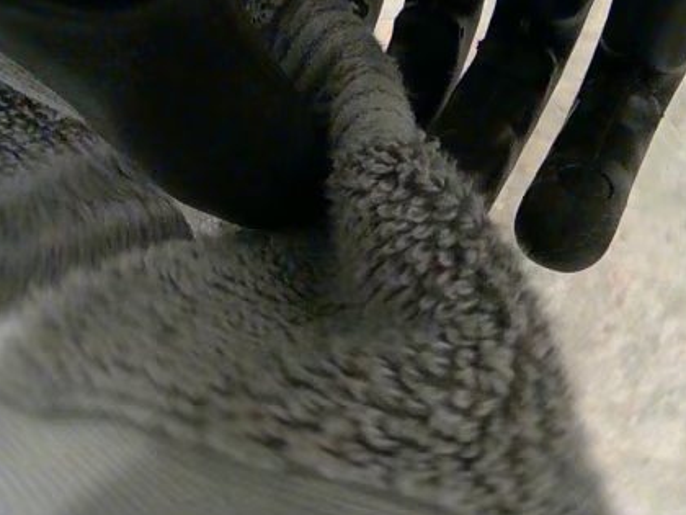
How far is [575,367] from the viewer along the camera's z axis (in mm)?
622

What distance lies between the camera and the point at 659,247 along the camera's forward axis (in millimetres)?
590

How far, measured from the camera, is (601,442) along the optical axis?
1.995 ft

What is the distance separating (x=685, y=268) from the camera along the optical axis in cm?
57.9

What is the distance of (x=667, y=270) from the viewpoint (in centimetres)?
58.6

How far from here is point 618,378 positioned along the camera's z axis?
604mm
